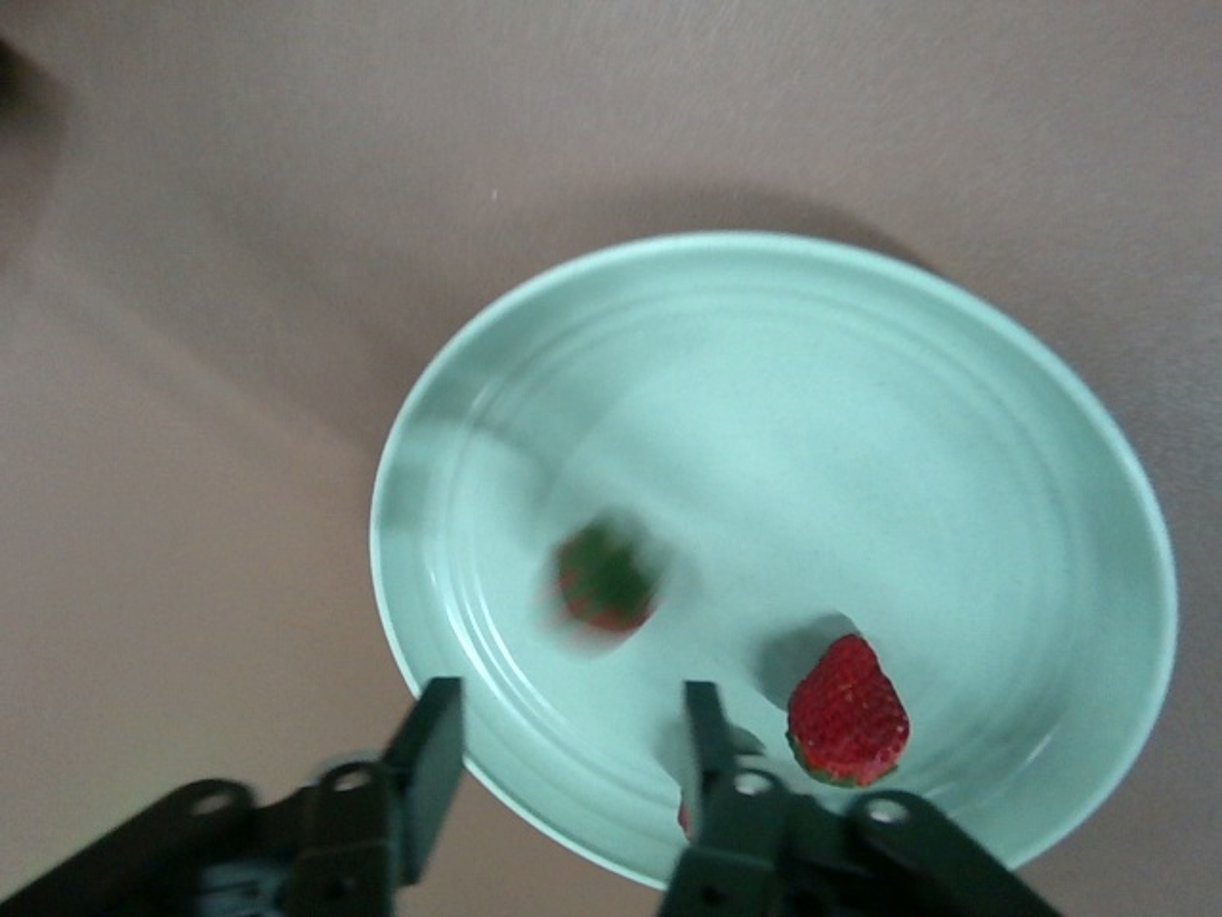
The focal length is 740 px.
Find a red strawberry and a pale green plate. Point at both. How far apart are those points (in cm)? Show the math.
Red strawberry: pixel (846, 711), depth ≈ 19.2 cm
Pale green plate: pixel (842, 440), depth ≈ 18.5 cm
Difference across the image ≈ 7.1 cm
Depth difference = 19.2 - 18.5 = 0.7 cm
Distance = sqrt(difference across the image^2 + depth difference^2) = sqrt(7.1^2 + 0.7^2) = 7.1 cm
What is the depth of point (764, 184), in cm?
17.0
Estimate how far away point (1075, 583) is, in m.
0.175
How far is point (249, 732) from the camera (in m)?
0.301
